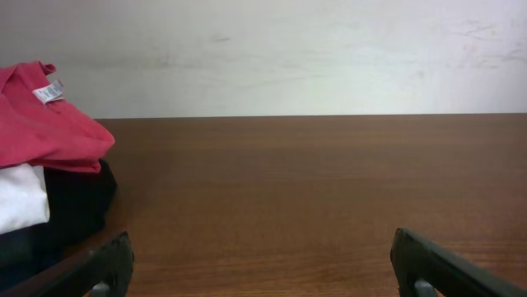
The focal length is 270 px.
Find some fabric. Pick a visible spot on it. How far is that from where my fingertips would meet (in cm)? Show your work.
Where the fingertips would meet: at (262, 244), depth ~ 9.5 cm
Fabric: at (25, 209), depth ~ 23.7 cm
Ahead = object depth - fingertip depth = 23.7 - 9.5 = 14.2 cm
Right of the fingertips ~ -21.3 cm
Down from the fingertips ~ 2.0 cm
Distance = sqrt(ahead**2 + right**2 + down**2) = sqrt(14.2**2 + (-21.3)**2 + 2.0**2) = 25.7 cm
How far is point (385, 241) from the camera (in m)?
0.313
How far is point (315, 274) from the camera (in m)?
0.275
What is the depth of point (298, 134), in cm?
54.3
